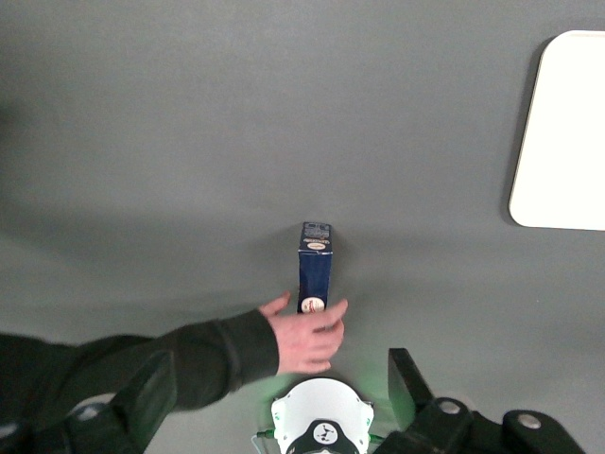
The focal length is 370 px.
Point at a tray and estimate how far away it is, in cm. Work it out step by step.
Position in the image: (566, 132)
Endpoints: (556, 37), (556, 228)
Size in pixels = 228 - 37 = 191 px
Physical size ≈ 25.5 cm
Depth = focal length × physical size / size in pixels = 370 × 25.5 / 191 = 49.4 cm
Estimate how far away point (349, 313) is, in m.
0.583
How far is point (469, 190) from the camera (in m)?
0.517
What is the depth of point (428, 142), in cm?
49.1
